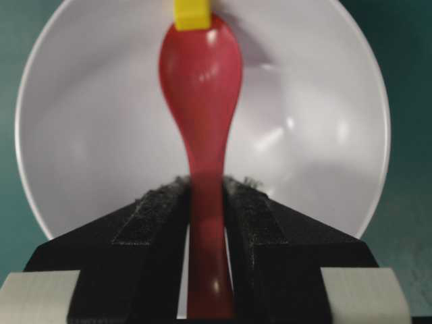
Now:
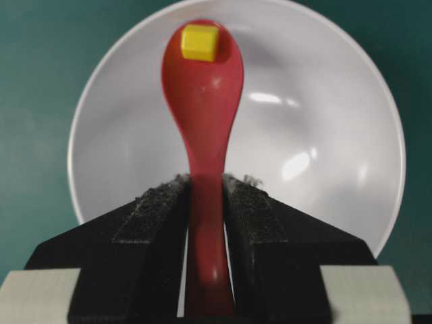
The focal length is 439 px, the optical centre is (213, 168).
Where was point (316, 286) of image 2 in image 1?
on the gripper
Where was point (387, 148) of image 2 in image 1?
[367, 121]
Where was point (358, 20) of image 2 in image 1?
out of view
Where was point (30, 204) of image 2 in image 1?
out of view
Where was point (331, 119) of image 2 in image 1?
[307, 86]
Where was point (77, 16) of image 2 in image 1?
out of view
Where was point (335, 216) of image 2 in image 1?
[313, 192]
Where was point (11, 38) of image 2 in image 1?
out of view
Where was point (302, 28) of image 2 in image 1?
out of view
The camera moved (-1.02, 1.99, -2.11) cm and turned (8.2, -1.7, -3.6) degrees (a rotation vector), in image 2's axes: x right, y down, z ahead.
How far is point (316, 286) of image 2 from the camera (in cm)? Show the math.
In image 1: it moves with the camera, so can't triangulate
Depth by eye ≈ 8.0 cm
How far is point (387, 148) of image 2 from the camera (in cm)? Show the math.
In image 1: (367, 121)
Lens distortion: small
Corrected for the turn = (367, 121) rotated by (-8.2, 1.7, 3.6) degrees = (382, 194)
Disparity in y = 194 - 148 = 46 px
Pixels from centre = 194 - 168 = 26 px
Depth = (focal length · move down - pixels from centre · move ahead) / disparity = (439 · 1.99 - 26 · (-2.11)) / 46 = (873.61 - (-54.86)) / 46 = 928.47 / 46 = 20.2 cm
